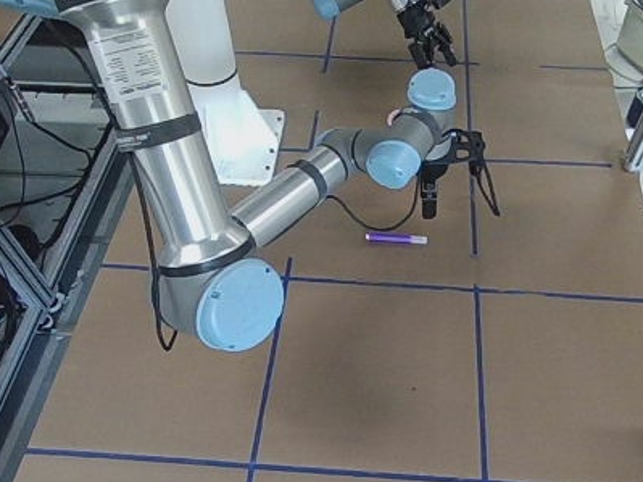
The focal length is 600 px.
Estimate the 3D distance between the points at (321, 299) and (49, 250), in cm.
148.4
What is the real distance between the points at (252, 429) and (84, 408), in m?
0.313
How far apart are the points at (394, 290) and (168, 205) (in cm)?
63.4
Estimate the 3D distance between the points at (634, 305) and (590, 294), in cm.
8.9
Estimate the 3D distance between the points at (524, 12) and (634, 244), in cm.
95.8
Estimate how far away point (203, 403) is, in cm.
109.0
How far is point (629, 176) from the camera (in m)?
1.424
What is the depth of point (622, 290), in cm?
123.6
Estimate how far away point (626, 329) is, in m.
1.183
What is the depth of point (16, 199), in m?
2.368
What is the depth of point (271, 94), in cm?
161.8
